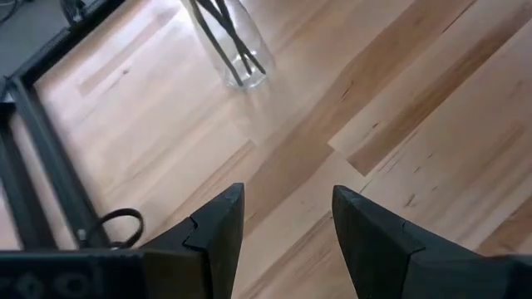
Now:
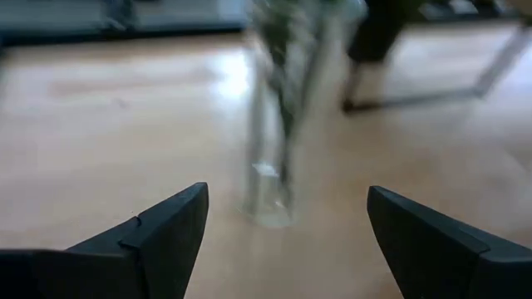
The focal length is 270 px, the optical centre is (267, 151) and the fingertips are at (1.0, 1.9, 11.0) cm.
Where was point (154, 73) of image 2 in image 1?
[129, 37]
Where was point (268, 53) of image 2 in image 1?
out of view
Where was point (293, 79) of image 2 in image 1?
out of view
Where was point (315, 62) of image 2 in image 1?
out of view
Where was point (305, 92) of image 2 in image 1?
out of view
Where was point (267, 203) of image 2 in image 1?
[246, 73]
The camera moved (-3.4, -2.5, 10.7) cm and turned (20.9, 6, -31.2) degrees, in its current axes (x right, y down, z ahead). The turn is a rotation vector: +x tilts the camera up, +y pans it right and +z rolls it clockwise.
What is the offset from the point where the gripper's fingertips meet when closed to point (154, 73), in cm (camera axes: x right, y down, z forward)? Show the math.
Match in image 1: (129, 37)
Lens distortion: small
Corrected for the turn = (129, 37) rotated by (-20.9, -6, 31.2) degrees = (162, 78)
Disparity in x = 162 − 154 = 8 px, too small to triangulate
Estimated depth ≈ 29.2 cm
Right of the camera ≈ -12.4 cm
Down from the camera ≈ -8.5 cm
Offset = (right, down, depth) − fingertips = (-12.4, -8.5, 29.2) − (1.0, 1.9, 11.0) = (-13.4, -10.4, 18.2) cm
Between the fingers? no
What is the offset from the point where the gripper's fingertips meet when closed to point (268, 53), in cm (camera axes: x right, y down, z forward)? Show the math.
Match in image 1: out of view, so can't triangulate
Estimated depth ≈ 11.0 cm
Right of the camera = (x − centre x) × depth / focal length = (268 − 267) × 11.0 / 270 = 0.0 cm
Down from the camera = (y − centre y) × depth / focal length = (53 − 151) × 11.0 / 270 = -4.0 cm
Offset = (right, down, depth) − fingertips = (0.0, -4.0, 11.0) − (1.0, 1.9, 11.0) = (-1.0, -5.9, 0.0) cm
Between the fingers? no
